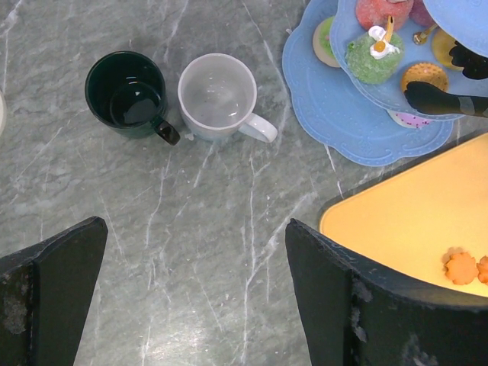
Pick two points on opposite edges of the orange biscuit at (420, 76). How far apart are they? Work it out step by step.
Physical size: about 4.7 cm
Opposite edges: (402, 77), (446, 76)
Apparent size = sqrt((446 - 402)^2 + (77 - 76)^2) = 44 px
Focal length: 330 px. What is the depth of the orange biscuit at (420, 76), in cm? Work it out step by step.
Depth = focal length * physical size / apparent size = 330 * 4.7 / 44 = 35.2 cm
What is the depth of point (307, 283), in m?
0.12
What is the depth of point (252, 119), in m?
0.38
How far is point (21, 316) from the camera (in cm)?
8.3
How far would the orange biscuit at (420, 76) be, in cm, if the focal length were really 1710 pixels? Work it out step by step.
Depth = focal length * physical size / apparent size = 1710 * 4.7 / 44 = 182.7 cm
